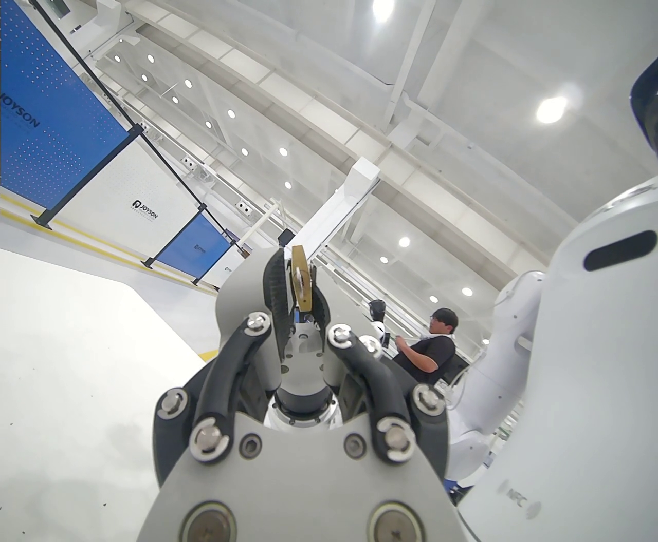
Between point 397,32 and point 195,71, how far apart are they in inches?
201.09

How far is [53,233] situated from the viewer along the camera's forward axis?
183.5 cm

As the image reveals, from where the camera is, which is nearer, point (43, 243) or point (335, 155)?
point (43, 243)

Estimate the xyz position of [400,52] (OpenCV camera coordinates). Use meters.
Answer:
(1.575, -3.931, 4.115)

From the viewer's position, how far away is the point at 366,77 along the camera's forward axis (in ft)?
16.33

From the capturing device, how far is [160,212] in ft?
9.42

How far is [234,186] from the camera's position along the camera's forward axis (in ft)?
23.57

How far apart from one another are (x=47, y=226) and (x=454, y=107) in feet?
19.50

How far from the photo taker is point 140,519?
0.22 metres

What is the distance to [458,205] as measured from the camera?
17.472 feet

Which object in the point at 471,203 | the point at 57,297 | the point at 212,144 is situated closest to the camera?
the point at 57,297

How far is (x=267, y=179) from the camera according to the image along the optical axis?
24.194ft

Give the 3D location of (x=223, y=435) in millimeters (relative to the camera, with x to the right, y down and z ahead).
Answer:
(-25, 46, 69)

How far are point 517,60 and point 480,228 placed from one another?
3000 mm

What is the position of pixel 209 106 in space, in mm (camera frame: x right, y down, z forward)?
(-2869, -4723, 6710)

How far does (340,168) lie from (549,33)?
4.07 m

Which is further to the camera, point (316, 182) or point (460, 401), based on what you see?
point (316, 182)

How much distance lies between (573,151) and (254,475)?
5794 millimetres

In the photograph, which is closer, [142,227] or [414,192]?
[142,227]

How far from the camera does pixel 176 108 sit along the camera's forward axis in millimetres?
7102

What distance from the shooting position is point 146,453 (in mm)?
296

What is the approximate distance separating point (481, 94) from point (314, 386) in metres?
5.56

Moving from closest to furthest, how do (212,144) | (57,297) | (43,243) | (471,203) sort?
(57,297)
(43,243)
(471,203)
(212,144)
